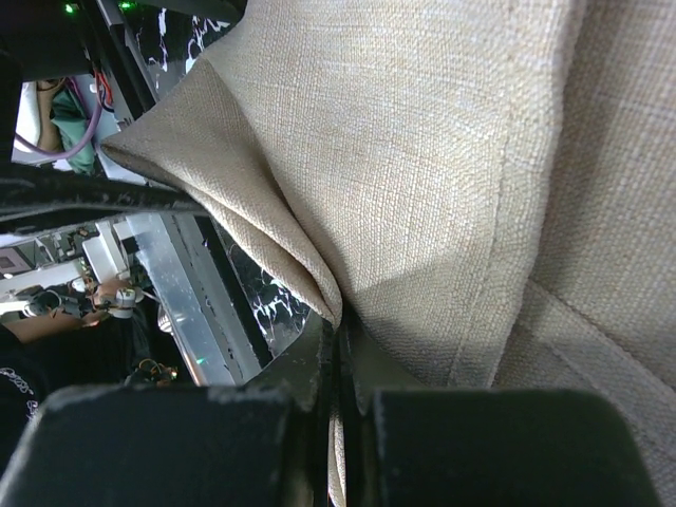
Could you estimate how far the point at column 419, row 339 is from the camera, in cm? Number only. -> 10.3
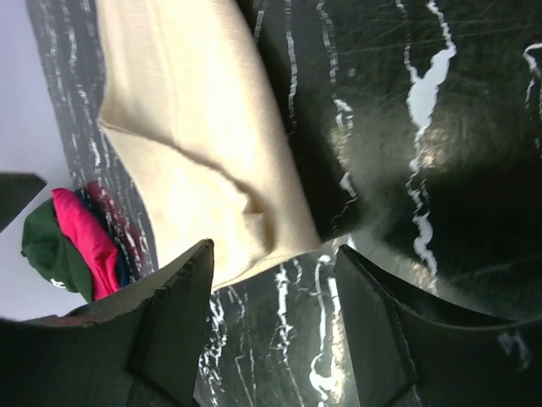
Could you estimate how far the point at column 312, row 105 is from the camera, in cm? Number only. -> 16.1
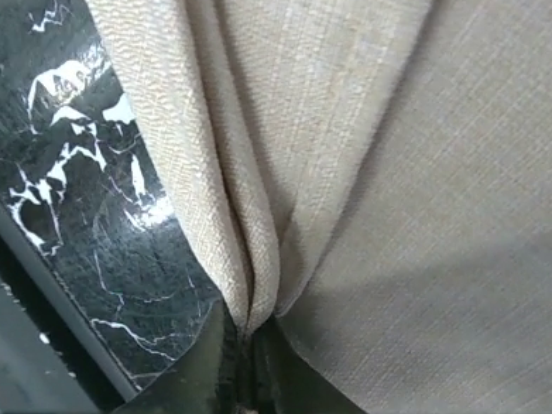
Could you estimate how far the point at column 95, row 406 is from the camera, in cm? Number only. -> 25.2
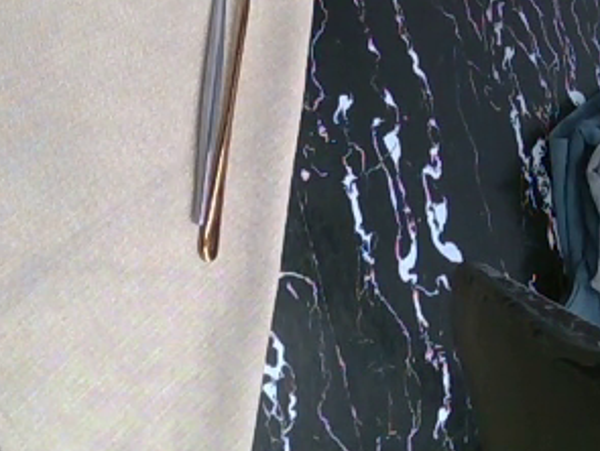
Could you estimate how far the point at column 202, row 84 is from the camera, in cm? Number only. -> 39.6
